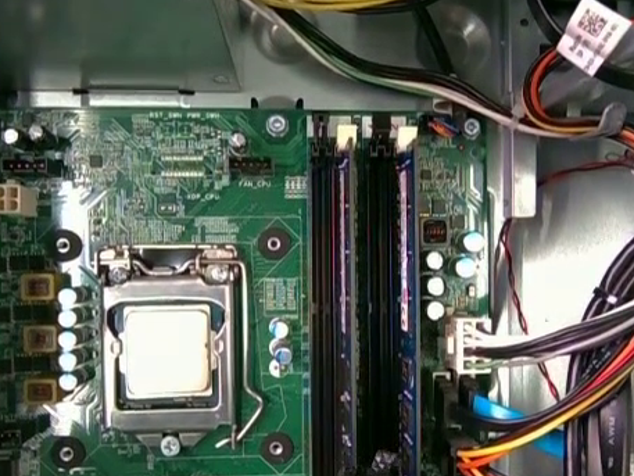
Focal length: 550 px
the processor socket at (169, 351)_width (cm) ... 3
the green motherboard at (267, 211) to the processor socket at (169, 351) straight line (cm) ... 6
